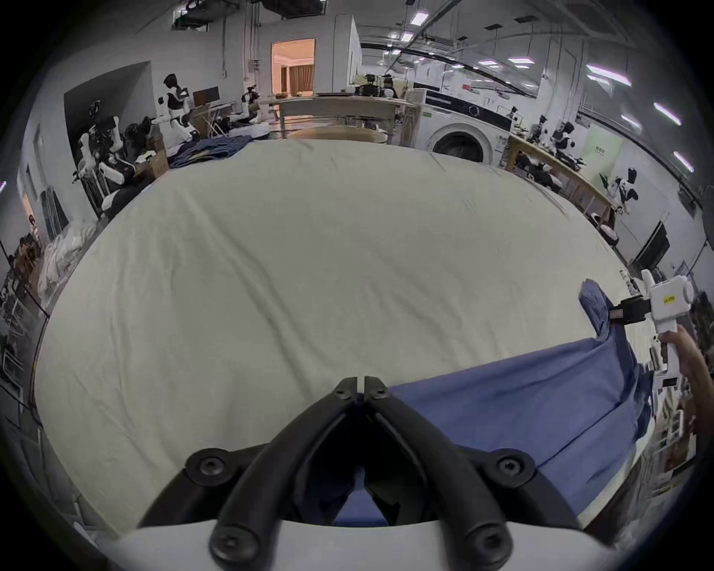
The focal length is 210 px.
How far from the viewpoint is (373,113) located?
101.1cm

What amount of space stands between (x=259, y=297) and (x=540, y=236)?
580 mm

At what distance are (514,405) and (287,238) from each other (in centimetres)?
33.0

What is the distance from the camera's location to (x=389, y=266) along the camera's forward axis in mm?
260

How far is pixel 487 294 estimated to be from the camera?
0.246 meters

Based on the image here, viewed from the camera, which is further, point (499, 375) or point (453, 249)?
point (453, 249)

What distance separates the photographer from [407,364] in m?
0.184

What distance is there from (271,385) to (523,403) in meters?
0.237

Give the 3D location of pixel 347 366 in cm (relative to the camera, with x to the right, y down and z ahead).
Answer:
(-0.9, 7.1, 17.9)

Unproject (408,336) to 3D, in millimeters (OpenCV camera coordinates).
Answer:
(50, 50, 202)

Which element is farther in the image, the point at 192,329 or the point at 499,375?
the point at 192,329

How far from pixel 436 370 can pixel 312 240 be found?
0.714 feet

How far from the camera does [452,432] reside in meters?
0.130

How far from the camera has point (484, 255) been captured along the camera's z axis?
0.296 meters

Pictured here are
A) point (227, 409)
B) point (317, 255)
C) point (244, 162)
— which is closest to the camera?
point (227, 409)

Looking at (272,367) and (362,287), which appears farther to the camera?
(362,287)

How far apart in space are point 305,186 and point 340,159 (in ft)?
0.674

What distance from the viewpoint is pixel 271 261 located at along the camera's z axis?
248 millimetres

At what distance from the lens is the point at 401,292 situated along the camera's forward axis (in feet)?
0.776

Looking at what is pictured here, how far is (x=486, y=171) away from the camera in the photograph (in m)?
0.639

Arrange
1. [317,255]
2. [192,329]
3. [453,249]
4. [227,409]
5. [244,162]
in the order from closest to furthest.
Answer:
[227,409] → [192,329] → [317,255] → [453,249] → [244,162]

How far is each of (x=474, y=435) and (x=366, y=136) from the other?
1.685 meters

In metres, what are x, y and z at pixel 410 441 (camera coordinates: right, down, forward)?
(0.021, 0.060, 0.066)
